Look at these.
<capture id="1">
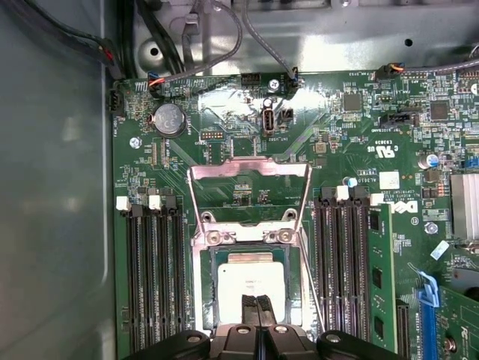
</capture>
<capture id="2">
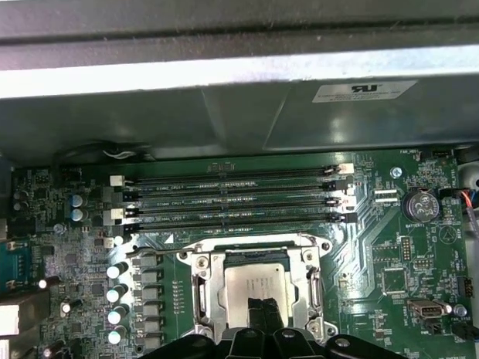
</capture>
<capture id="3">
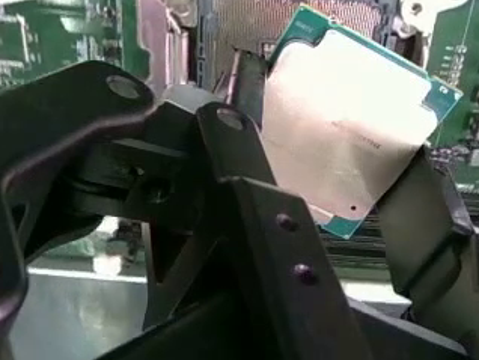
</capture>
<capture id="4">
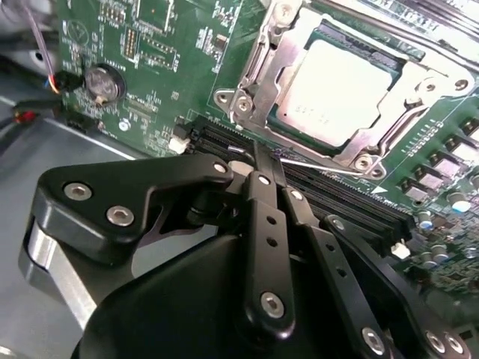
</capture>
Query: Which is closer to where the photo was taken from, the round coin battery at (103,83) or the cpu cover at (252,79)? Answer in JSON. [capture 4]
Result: {"estimate": "cpu cover"}
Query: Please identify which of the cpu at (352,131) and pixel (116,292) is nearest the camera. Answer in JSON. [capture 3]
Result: {"estimate": "cpu at (352,131)"}
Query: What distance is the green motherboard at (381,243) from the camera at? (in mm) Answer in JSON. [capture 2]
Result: {"estimate_mm": 203}
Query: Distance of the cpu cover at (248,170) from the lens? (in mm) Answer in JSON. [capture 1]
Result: {"estimate_mm": 195}
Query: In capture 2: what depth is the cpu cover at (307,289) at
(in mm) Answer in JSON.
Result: {"estimate_mm": 194}
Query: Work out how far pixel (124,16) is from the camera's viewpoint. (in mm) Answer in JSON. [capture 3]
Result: {"estimate_mm": 186}
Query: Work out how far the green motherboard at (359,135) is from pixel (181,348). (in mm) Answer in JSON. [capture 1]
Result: {"estimate_mm": 167}
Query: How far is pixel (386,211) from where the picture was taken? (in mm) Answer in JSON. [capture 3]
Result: {"estimate_mm": 152}
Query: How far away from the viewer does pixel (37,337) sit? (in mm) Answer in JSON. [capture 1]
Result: {"estimate_mm": 128}
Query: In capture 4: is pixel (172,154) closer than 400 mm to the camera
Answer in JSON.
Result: {"estimate": true}
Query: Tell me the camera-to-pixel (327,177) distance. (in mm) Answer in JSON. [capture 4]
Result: {"estimate_mm": 173}
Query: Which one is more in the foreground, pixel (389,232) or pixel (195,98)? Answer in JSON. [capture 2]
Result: {"estimate": "pixel (195,98)"}
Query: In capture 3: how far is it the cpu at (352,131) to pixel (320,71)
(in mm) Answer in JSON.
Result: {"estimate_mm": 18}
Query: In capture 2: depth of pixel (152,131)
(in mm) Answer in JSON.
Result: {"estimate_mm": 150}
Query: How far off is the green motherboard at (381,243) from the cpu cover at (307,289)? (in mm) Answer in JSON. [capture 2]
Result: {"estimate_mm": 59}
